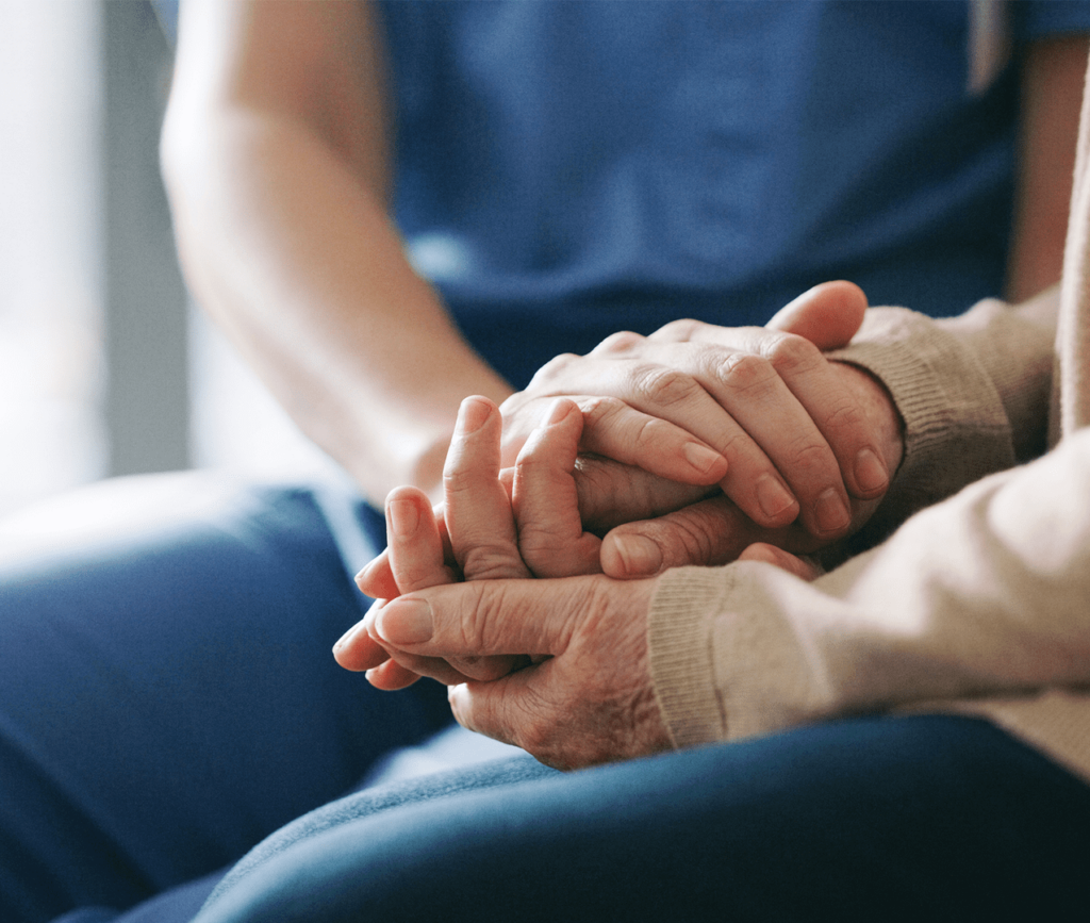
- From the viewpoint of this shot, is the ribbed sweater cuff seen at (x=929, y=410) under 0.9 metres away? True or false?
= true
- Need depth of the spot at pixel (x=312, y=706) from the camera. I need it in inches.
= 21
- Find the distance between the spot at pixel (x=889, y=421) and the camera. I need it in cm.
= 43
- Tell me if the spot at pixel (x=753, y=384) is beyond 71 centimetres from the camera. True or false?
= false
